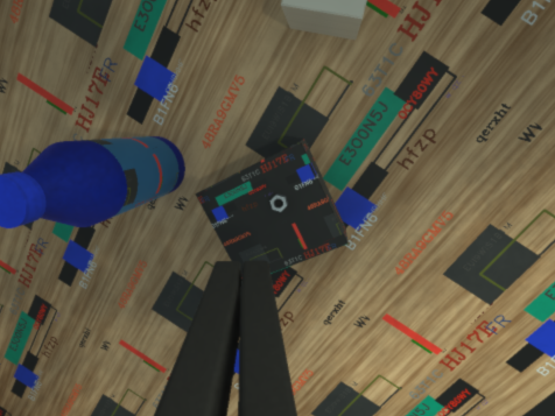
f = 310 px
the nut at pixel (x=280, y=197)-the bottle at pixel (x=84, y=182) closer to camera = The bottle.
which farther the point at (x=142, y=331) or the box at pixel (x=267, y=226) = The point at (x=142, y=331).
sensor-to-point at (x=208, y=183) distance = 0.324m.
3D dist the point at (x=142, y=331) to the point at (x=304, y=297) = 0.211m.
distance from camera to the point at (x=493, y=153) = 0.277m.
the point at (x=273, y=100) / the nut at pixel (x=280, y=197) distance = 0.098m.
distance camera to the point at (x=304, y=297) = 0.340m.
